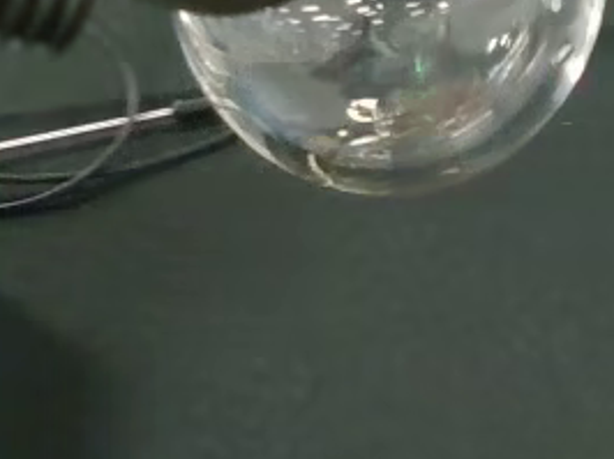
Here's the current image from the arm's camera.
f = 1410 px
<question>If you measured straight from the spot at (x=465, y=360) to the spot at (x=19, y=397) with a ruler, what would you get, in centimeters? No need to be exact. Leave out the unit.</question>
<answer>12</answer>
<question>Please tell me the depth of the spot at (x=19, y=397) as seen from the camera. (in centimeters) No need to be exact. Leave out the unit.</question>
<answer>38</answer>
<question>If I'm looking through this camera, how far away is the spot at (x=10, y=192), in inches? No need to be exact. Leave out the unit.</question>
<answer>18</answer>
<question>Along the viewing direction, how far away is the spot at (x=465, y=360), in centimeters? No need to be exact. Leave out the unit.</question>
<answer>37</answer>
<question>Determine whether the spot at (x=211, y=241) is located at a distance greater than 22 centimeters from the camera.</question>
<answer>Yes</answer>
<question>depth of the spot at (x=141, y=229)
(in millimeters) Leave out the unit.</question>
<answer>426</answer>
